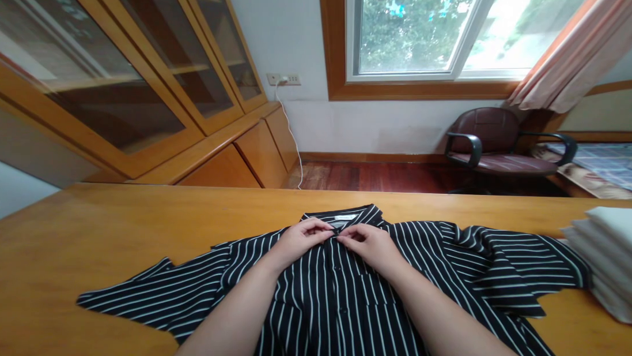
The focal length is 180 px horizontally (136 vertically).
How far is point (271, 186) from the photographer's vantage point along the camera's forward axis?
54.47 inches

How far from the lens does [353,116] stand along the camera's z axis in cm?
149.5

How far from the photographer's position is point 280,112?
4.597 feet

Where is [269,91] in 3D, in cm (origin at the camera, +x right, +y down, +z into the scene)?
(-33.7, -85.2, 146.9)

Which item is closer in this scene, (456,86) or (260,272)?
(260,272)

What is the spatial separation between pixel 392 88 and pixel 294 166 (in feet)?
3.635

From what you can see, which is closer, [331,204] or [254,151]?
[331,204]

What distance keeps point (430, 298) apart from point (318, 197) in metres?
0.358

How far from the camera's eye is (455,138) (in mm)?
1262

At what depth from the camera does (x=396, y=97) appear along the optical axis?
133.0 centimetres

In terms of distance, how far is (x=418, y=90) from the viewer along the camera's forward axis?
1.272 m

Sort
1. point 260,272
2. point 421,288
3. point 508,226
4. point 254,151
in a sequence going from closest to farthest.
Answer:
point 421,288, point 260,272, point 508,226, point 254,151

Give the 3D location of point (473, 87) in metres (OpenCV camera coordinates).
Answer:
(1.119, -0.862, 1.205)

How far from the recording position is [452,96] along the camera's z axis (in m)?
1.265

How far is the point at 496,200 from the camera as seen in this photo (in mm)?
409

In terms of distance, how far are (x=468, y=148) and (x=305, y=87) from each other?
135.6cm

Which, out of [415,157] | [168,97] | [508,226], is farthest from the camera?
[415,157]

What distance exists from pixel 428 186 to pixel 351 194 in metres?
1.239

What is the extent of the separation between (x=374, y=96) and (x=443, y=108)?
1.809ft

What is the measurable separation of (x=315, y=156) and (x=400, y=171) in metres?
0.868

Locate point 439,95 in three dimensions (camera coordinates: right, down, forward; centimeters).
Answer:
(91.2, -80.6, 127.7)

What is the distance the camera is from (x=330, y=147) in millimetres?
1780

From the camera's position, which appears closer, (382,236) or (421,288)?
(421,288)
